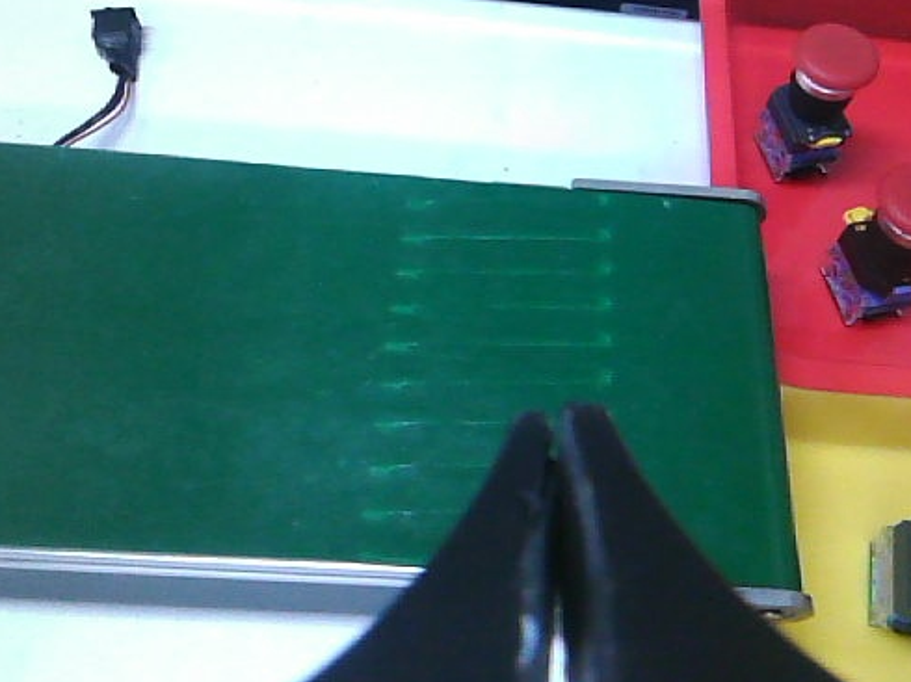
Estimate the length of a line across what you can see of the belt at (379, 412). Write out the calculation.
Actual size ~ 14.3 cm
Edge pixels: (371, 562), (392, 177)
Apparent size = sqrt((392 - 371)**2 + (562 - 177)**2) = 386 px
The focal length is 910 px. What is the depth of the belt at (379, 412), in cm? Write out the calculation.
Depth = focal length * actual size / apparent size = 910 * 14.3 / 386 = 33.7 cm
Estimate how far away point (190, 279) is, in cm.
32.7
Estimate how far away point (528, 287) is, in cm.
33.8
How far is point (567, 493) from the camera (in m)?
0.090
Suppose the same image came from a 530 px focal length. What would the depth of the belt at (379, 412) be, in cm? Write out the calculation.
Depth = focal length * actual size / apparent size = 530 * 14.3 / 386 = 19.6 cm
